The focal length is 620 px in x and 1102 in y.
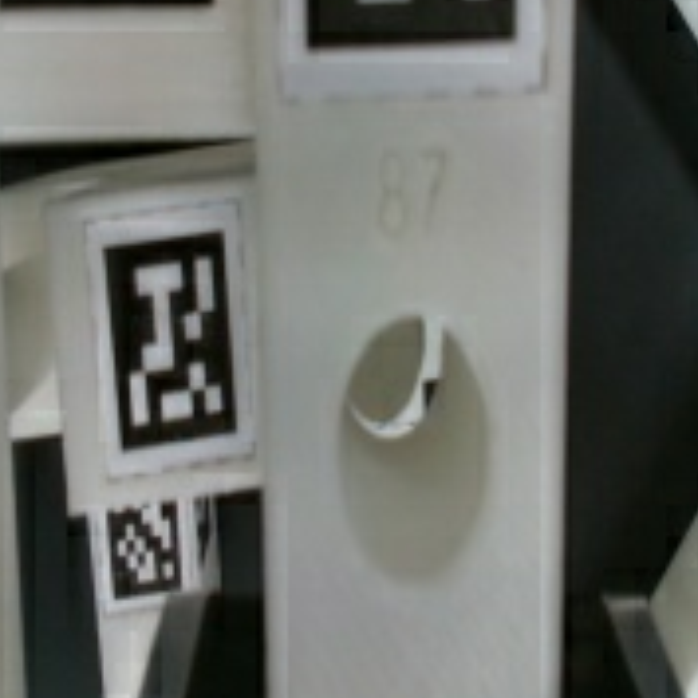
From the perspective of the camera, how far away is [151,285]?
0.113 metres

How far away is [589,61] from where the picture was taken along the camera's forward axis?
0.640 feet

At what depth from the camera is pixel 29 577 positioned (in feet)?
0.698

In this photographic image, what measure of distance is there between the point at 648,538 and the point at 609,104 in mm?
84

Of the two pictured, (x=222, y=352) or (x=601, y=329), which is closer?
(x=222, y=352)

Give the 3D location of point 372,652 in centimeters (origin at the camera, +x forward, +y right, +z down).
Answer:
(7.0, 0.3, 1.9)

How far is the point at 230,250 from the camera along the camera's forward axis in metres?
0.112

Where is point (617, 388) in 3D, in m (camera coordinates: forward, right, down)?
(0.208, 0.089, 0.007)

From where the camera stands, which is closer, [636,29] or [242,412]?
[242,412]

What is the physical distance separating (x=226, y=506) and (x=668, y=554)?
151 millimetres

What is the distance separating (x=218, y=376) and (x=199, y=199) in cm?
1.9

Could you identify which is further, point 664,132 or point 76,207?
point 664,132

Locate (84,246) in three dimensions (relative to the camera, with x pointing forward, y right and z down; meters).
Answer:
(0.112, -0.047, -0.010)

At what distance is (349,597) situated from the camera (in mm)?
70

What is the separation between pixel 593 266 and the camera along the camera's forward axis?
0.203 meters

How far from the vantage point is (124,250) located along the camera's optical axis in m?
0.112

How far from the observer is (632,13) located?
7.62 inches

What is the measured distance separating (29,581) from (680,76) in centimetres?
23.2

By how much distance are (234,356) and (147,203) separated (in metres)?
0.022

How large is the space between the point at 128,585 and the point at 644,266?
0.565ft

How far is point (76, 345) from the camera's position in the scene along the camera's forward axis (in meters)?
0.114
